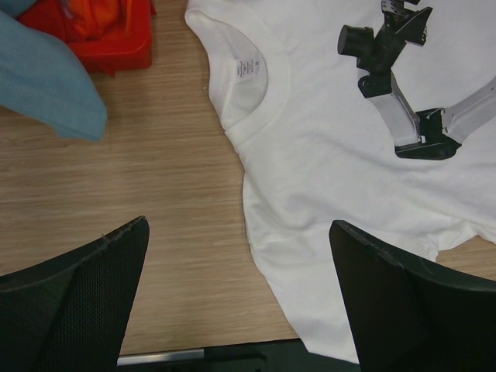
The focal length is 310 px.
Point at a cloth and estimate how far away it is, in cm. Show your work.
Location: (47, 85)
Edge pixels: (29, 115), (66, 45)
Span in pixels = √((66 − 29)² + (115 − 45)²) = 79 px
Physical span ≈ 6.6 cm
Depth = focal length × physical span / span in pixels = 310 × 6.6 / 79 = 25.9 cm
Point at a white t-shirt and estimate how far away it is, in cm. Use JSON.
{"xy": [314, 145], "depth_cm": 35.4}
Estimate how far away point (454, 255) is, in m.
0.360
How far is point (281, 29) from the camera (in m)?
0.354
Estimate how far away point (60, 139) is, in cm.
34.3
